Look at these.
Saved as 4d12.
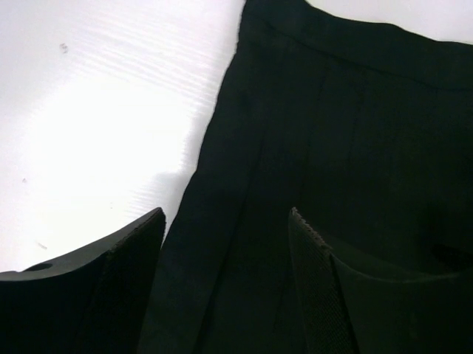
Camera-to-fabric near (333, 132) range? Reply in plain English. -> Its depth is about 10.8 inches.
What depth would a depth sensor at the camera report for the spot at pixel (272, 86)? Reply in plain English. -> Roughly 10.4 inches.
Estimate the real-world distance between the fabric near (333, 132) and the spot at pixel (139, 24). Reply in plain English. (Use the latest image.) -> I'd say 7.8 inches.
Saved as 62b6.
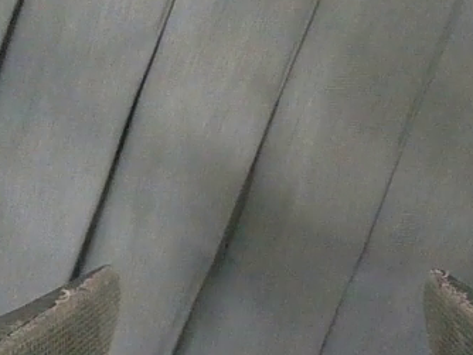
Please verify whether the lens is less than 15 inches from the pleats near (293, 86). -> yes
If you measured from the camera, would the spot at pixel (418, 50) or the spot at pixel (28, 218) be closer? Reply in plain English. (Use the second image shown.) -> The spot at pixel (418, 50) is nearer the lens.
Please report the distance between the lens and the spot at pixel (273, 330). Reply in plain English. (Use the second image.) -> Its depth is about 8.0 inches.
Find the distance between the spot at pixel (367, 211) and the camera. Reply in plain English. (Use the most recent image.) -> 7.5 inches, roughly.
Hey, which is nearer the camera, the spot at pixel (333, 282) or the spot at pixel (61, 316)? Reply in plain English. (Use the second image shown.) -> Going with the spot at pixel (61, 316).
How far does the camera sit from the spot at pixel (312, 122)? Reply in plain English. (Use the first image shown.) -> Roughly 10.7 inches.
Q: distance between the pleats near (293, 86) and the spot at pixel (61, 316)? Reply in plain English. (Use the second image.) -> Just about 4.1 inches.
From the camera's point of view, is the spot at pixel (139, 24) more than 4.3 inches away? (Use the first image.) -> yes
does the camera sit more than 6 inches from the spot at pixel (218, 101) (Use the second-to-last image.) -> yes
